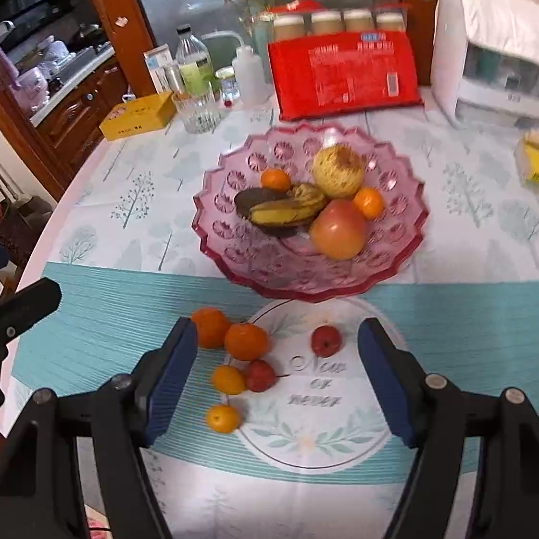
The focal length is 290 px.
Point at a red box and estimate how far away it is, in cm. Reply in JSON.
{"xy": [349, 71], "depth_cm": 44.9}
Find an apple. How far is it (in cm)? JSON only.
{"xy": [325, 338], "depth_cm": 27.9}
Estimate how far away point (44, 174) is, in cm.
101.8
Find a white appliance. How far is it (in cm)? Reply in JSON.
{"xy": [472, 68], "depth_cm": 35.5}
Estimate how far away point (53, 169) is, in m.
1.046
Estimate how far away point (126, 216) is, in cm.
45.5
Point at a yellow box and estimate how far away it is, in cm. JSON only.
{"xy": [144, 114], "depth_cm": 56.4}
